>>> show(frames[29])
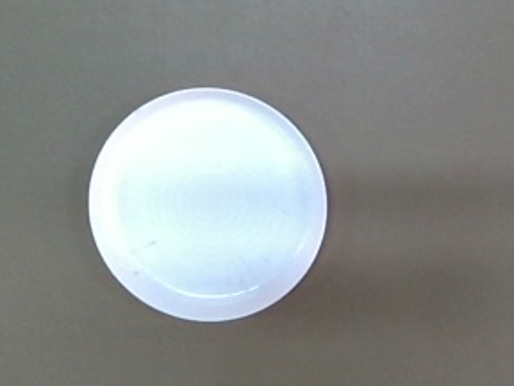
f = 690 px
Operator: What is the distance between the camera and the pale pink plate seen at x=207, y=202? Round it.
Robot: 22 in
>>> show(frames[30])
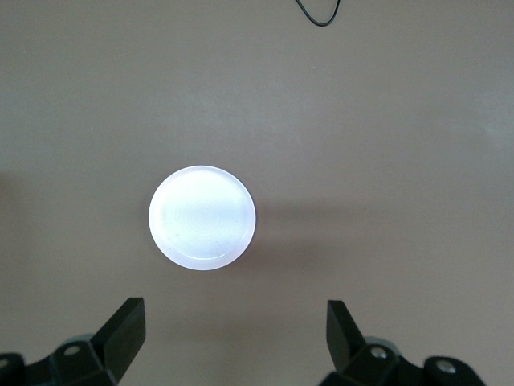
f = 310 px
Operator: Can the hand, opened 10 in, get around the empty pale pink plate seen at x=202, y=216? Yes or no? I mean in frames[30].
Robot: yes
